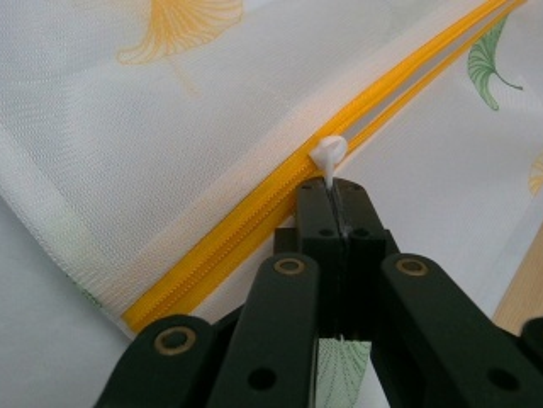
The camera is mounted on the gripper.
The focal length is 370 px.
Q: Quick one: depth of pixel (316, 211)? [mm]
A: approx. 96 mm
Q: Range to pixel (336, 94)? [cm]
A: approx. 15.5 cm
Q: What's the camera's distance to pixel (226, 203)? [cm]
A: approx. 11.6 cm
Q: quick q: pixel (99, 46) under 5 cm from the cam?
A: no
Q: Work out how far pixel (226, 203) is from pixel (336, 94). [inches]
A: approx. 2.9 in
